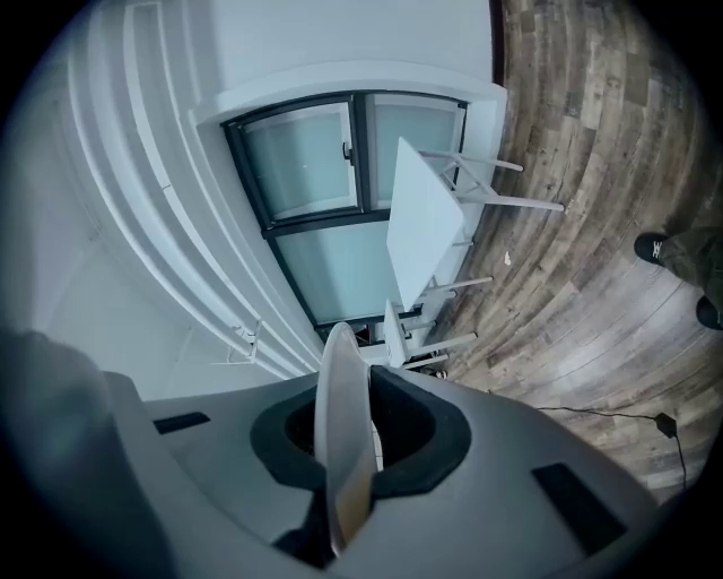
- lens-to-surface at (262, 325) distance (meters): 1.48
- the surface at (377, 214) z distance from camera (meters): 1.32
- the surface at (304, 281) camera distance (meters): 1.86
